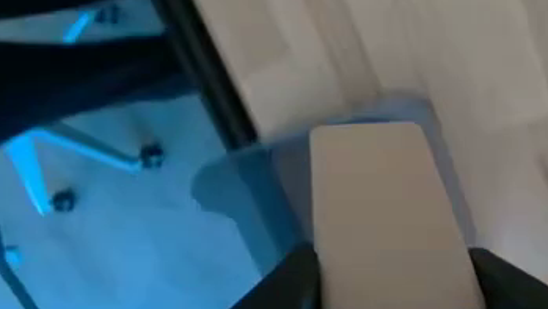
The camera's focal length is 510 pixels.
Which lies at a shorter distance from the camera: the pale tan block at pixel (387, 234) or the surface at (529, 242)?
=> the pale tan block at pixel (387, 234)
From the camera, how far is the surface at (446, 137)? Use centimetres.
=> 30.9cm
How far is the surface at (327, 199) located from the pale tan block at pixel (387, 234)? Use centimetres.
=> 1.6cm
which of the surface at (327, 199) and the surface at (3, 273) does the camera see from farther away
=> the surface at (3, 273)
